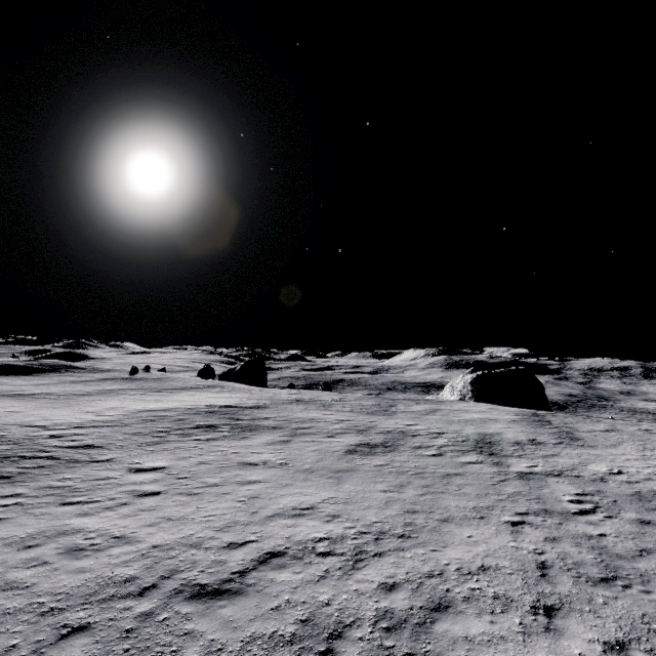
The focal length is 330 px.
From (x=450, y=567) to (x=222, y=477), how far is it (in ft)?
31.7

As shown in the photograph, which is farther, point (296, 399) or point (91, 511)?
point (296, 399)

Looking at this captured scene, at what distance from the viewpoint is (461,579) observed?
7.76m

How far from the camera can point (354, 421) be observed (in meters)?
28.0

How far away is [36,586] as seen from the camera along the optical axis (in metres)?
7.04

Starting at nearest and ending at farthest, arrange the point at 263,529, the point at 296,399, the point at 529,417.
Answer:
the point at 263,529 → the point at 529,417 → the point at 296,399

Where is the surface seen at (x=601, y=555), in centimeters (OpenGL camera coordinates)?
(753, -626, -904)

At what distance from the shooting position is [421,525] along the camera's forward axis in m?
10.4

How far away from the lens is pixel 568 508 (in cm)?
1206

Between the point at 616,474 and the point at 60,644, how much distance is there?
21.7 meters

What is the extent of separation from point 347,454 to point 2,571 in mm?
13933

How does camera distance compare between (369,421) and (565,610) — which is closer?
(565,610)

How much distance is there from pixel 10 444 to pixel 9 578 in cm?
1470

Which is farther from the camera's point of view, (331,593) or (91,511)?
(91,511)

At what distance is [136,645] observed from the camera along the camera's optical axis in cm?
568

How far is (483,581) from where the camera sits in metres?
7.71

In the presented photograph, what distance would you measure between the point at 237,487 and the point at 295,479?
251cm

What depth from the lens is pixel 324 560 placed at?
8.35 meters

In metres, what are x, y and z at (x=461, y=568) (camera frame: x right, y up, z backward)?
(3.35, -6.01, -8.20)

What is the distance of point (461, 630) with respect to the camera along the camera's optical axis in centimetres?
624

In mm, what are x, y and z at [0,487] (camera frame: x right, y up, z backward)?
(-12332, -6002, -12352)

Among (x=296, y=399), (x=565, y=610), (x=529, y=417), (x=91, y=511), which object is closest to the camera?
(x=565, y=610)

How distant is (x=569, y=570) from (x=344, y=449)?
12.3 metres
